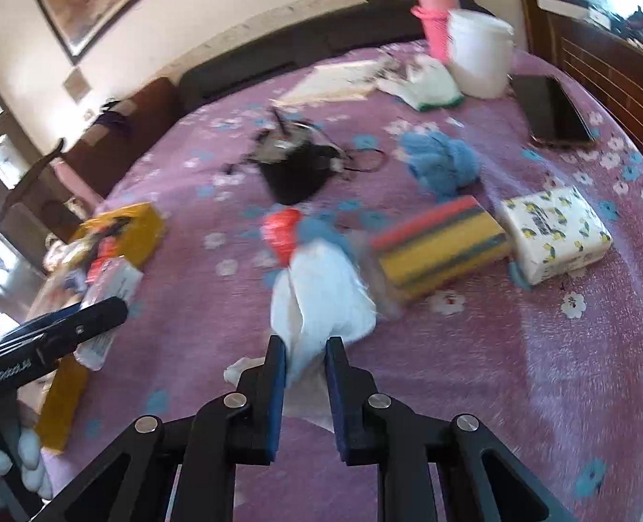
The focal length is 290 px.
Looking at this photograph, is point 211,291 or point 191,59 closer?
point 211,291

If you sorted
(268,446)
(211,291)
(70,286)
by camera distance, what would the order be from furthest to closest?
(70,286), (211,291), (268,446)

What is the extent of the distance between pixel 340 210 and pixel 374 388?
174 mm

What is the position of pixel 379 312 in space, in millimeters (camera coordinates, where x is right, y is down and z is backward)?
(34, 30, -170)

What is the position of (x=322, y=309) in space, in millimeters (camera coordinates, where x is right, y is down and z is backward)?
(0, 21, -128)

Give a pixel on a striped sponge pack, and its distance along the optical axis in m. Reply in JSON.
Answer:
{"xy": [439, 245], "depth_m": 0.163}

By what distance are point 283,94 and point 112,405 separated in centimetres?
57.4

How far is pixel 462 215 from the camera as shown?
0.17 metres

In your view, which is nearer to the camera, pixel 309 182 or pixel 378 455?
pixel 378 455

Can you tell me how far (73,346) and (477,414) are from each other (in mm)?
222

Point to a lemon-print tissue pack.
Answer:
[553,231]

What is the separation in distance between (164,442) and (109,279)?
14.3 cm

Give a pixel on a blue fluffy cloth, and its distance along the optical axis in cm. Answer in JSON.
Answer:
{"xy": [439, 164], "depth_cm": 18.5}

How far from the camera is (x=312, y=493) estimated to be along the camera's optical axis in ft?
0.37

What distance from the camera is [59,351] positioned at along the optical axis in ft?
0.34

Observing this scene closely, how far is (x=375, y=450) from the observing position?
0.206 ft

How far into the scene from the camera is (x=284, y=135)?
0.24 metres

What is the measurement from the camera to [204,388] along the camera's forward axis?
6.75 inches

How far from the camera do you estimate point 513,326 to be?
13.5 centimetres

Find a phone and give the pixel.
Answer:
(553, 110)

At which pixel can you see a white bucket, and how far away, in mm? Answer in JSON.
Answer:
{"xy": [479, 53], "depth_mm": 237}

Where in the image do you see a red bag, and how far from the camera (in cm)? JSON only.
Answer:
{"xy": [281, 231], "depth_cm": 20.0}

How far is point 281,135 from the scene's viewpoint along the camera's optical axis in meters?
0.24
